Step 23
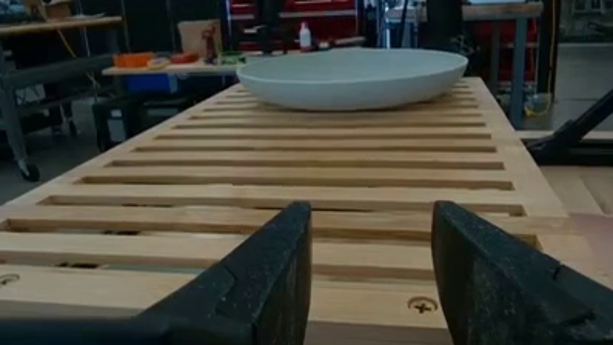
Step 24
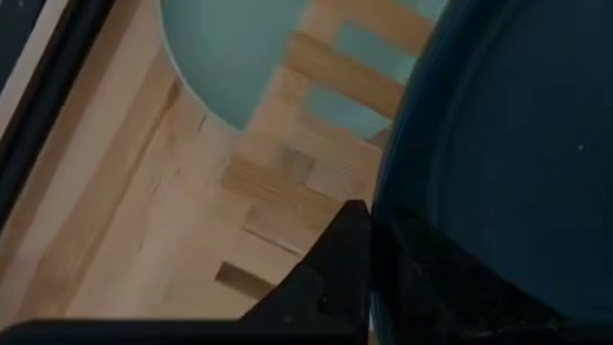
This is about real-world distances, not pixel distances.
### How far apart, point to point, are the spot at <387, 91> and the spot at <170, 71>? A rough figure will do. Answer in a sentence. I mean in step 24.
I get 208 mm.

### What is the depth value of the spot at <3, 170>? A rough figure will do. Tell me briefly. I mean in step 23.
3538 mm from the camera.

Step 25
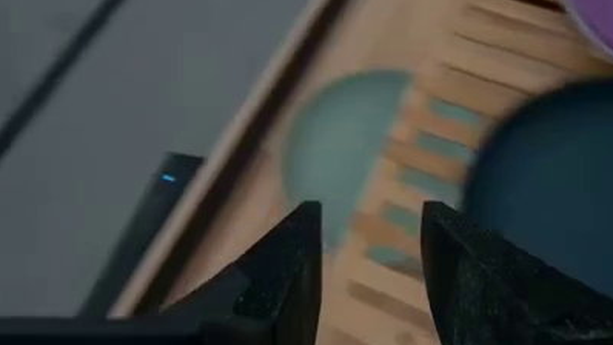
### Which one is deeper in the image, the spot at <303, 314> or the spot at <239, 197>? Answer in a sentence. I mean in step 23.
The spot at <239, 197> lies farther out.

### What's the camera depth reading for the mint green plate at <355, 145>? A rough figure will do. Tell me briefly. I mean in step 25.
496 mm, roughly.

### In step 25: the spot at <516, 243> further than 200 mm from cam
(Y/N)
Y

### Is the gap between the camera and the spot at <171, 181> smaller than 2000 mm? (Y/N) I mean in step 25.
Y

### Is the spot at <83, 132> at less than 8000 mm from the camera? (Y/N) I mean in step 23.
Y

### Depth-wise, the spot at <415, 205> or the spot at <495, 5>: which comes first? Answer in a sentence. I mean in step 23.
That's the spot at <415, 205>.

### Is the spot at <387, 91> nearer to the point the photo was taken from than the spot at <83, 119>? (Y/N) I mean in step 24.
Y

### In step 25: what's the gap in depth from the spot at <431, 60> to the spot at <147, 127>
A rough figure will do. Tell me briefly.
Something like 1172 mm.

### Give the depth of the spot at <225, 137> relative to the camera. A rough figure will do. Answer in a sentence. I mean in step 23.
I'd estimate 353 mm.

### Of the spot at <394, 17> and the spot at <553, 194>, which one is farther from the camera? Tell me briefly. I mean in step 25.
Looks like the spot at <394, 17>.

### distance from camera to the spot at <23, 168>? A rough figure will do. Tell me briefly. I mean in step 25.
Around 1522 mm.

